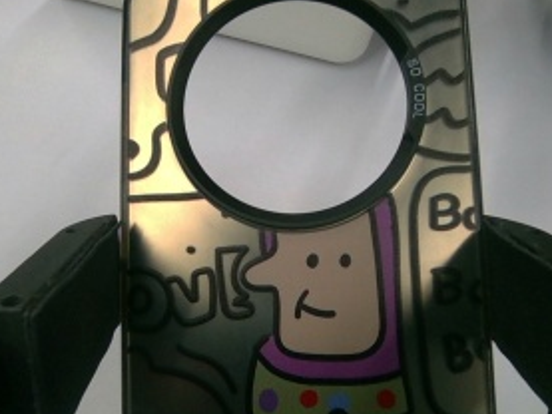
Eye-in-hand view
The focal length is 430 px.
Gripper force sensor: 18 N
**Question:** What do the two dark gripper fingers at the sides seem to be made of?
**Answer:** Black plastic or rubber

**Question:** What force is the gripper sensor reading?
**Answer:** The gripper force sensor reads 18 N.

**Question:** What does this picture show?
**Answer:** A shiny case with a cartoon face, black line drawings and a big round opening sits between two black gripper fingers, above a white surface.

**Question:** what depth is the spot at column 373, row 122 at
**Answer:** Roughly 10.8 inches.

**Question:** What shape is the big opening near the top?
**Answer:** Round, like a circle

